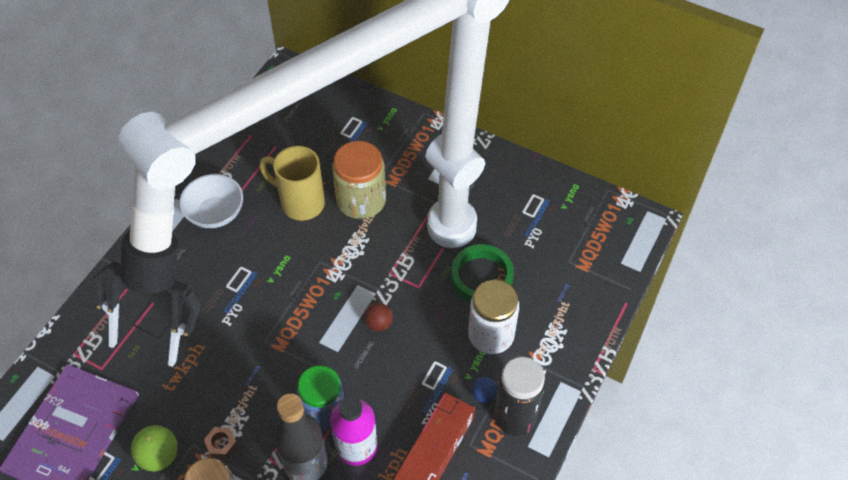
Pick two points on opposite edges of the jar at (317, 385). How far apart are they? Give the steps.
Actual size ≈ 6.9 cm
Edge pixels: (310, 368), (330, 415)
Apparent size = sqrt((330 - 310)^2 + (415 - 368)^2) = 51 px
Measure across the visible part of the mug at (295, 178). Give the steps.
Actual size ≈ 11.5 cm
Edge pixels: (284, 150), (310, 217)
Apparent size = sqrt((310 - 284)^2 + (217 - 150)^2) = 72 px
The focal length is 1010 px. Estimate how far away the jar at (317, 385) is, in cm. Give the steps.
Depth = focal length * actual size / apparent size = 1010 * 6.9 / 51 = 136.6 cm
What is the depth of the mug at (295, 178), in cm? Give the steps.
Depth = focal length * actual size / apparent size = 1010 * 11.5 / 72 = 161.3 cm
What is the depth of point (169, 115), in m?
2.58
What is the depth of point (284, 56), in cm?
182.0
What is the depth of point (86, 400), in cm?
144.4
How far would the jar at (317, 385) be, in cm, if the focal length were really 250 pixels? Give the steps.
Depth = focal length * actual size / apparent size = 250 * 6.9 / 51 = 33.8 cm
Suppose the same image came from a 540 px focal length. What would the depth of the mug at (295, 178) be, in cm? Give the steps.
Depth = focal length * actual size / apparent size = 540 * 11.5 / 72 = 86.2 cm
